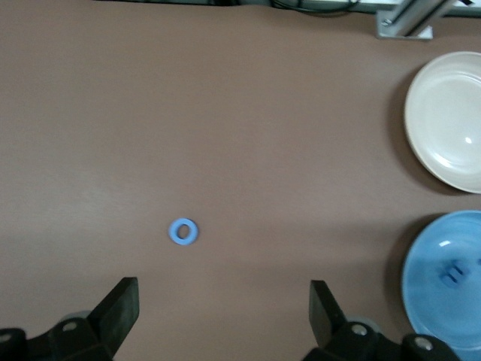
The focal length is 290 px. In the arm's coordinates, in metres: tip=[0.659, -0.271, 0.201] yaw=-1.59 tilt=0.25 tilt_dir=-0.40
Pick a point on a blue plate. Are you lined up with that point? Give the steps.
Blue plate: pixel (441, 272)
Going straight down, the gripper lands at: (220, 257)
Offset right in the picture ~ 0.298 m
Offset up in the picture ~ -0.030 m
Picture right, in the arm's axes = (cos(yaw), sin(yaw)) = (cos(-1.59), sin(-1.59)) = (-0.019, -1.000)
Picture up, in the arm's axes = (-sin(yaw), cos(yaw)) = (1.000, -0.019)
Move = offset right * picture right + offset up * picture up = 0.298 * (-0.019, -1.000) + (-0.030) * (1.000, -0.019) = (-0.036, -0.297) m
Goal = tip + move = (0.659, -0.271) + (-0.036, -0.297) = (0.623, -0.568) m
Length of the move = sqrt((-0.036)**2 + (-0.297)**2) = 0.299 m
Lined up (within 0.02 m)? 0.299 >= 0.02, so no
